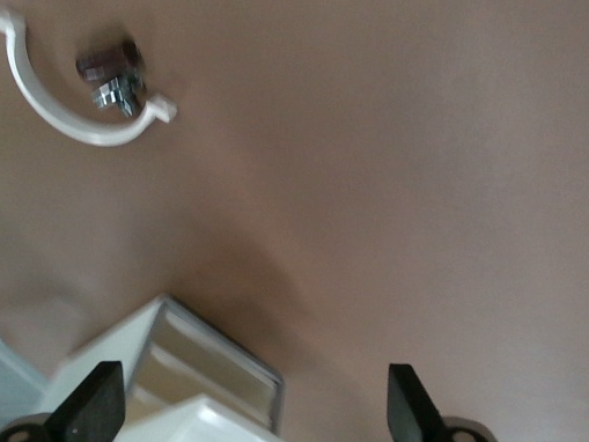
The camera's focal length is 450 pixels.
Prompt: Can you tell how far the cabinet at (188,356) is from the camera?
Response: From the look of it, the cabinet at (188,356) is 69.4 cm from the camera.

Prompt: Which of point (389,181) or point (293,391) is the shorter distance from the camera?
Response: In the depth comparison of point (389,181) and point (293,391), the closer one is point (389,181).

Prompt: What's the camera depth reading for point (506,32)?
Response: The camera is separated from point (506,32) by 40.1 cm.

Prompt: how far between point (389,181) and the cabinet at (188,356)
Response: The distance of point (389,181) from the cabinet at (188,356) is about 41.6 cm.

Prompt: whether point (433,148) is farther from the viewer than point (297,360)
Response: no

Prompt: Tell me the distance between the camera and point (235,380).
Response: Measured from the camera, point (235,380) is 74.9 cm away.

